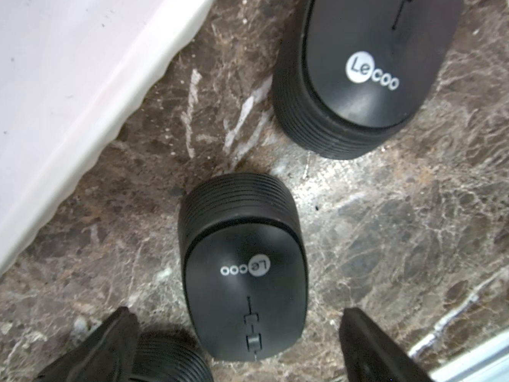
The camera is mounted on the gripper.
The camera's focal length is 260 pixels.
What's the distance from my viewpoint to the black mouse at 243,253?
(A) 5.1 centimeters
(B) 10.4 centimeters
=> (B)
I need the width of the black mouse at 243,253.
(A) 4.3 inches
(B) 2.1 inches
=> (B)
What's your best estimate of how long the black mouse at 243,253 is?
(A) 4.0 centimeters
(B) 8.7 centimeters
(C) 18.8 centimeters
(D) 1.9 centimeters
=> (B)
